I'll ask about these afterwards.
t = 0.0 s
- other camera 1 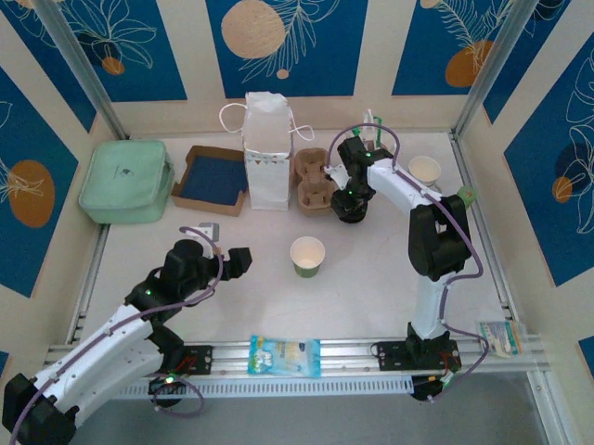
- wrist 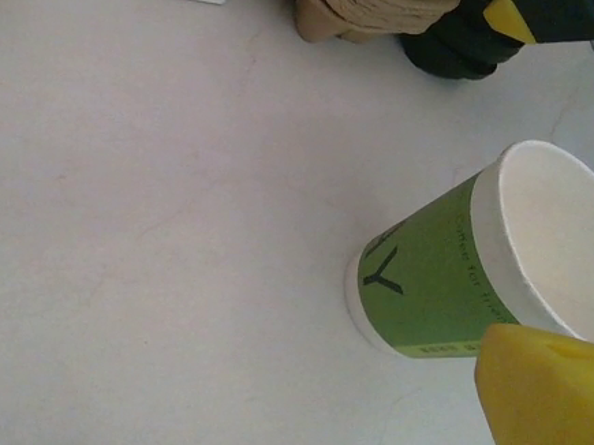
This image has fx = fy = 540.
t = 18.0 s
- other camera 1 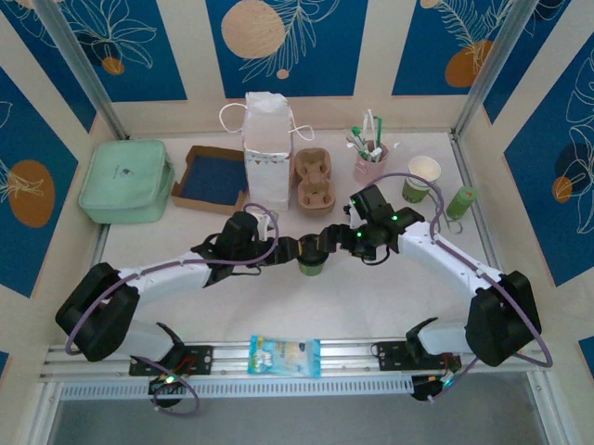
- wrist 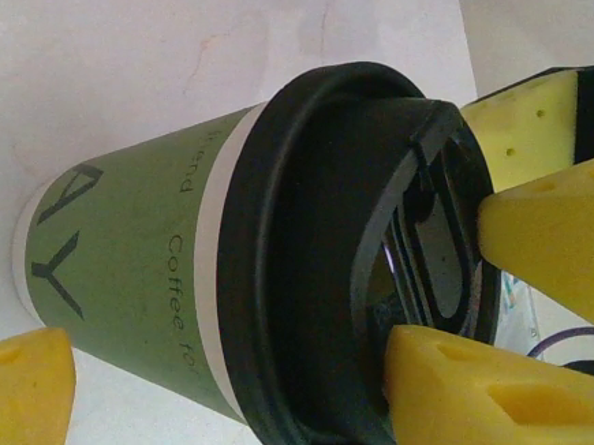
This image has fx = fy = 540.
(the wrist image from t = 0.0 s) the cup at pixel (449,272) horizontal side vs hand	Right.
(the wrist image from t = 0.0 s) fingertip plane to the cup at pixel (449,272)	10.4 centimetres.
